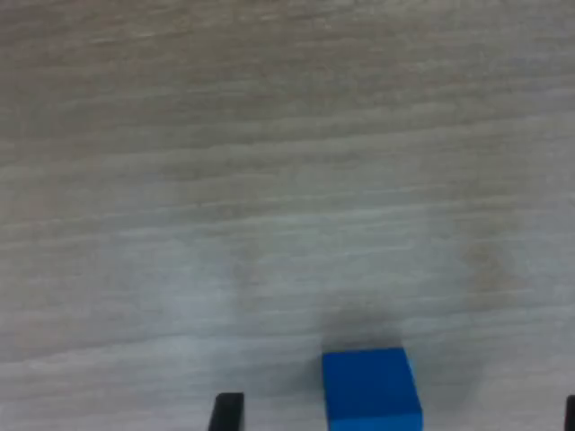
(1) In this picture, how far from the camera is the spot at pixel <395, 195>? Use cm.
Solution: From the viewpoint of this photo, the spot at pixel <395, 195> is 14.4 cm away.
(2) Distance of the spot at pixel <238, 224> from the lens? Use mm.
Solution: The spot at pixel <238, 224> sits 147 mm from the camera.
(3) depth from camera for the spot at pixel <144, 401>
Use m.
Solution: In camera coordinates, the spot at pixel <144, 401> has a depth of 0.178 m.
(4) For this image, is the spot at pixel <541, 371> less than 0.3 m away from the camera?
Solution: yes
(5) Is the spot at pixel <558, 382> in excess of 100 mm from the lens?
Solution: yes
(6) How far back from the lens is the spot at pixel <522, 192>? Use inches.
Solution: Looking through the camera, the spot at pixel <522, 192> is about 5.7 in away.
